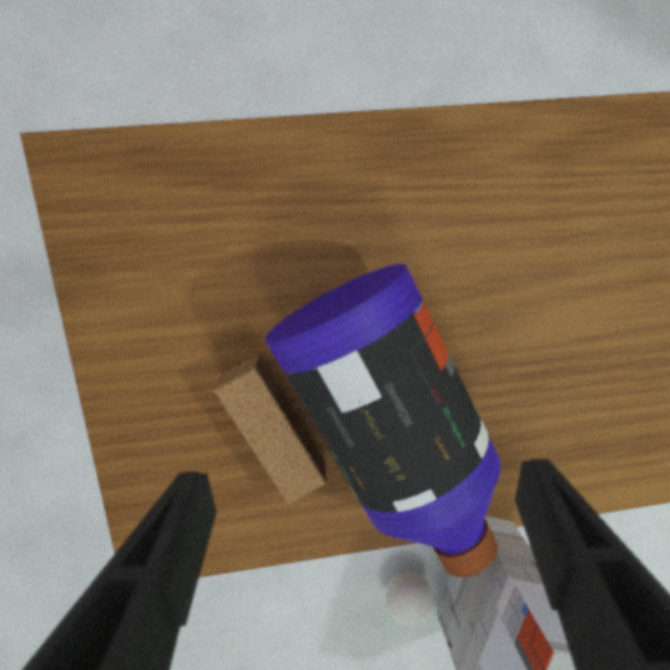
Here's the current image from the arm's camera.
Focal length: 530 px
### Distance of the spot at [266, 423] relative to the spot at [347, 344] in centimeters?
7.2

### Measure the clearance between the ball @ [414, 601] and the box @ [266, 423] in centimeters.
7.8

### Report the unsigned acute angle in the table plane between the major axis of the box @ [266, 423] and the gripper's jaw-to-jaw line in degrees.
64

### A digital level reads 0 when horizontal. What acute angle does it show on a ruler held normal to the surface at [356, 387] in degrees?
76

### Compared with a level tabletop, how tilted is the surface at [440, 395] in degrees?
37

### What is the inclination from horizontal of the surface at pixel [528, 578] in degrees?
90

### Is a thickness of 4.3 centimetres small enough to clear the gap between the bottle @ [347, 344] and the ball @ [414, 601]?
no

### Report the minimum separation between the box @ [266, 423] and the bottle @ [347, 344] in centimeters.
1.2

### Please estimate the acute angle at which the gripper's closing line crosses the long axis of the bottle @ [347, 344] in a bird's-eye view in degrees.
65

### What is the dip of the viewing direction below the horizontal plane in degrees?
77

